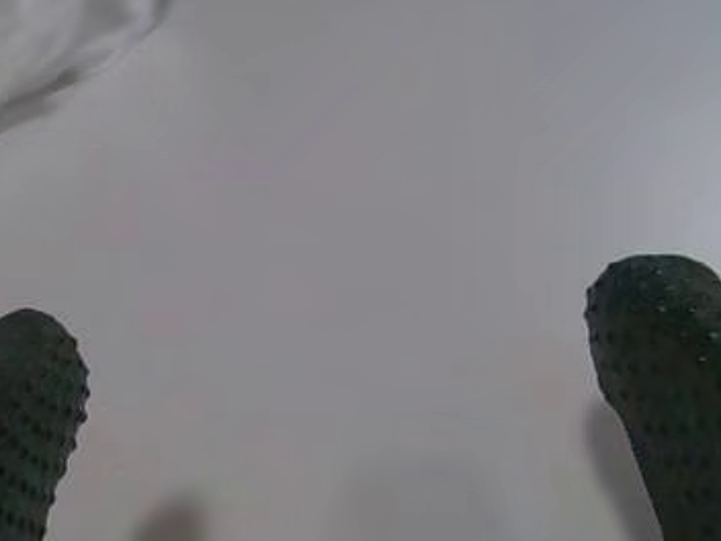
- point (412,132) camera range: 8.1in.
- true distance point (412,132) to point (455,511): 4.1in.
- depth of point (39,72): 11.4in.
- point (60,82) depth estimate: 11.5in.
